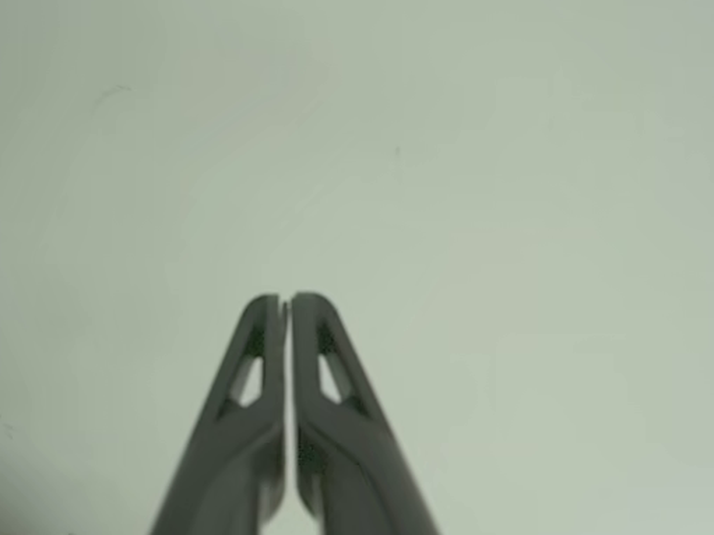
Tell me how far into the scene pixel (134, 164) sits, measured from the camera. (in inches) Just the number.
22.4

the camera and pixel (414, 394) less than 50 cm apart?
No.

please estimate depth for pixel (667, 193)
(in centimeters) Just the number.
64.3

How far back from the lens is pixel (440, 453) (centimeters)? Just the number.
78.3

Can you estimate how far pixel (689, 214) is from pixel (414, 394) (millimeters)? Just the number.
313

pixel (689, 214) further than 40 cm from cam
Yes.

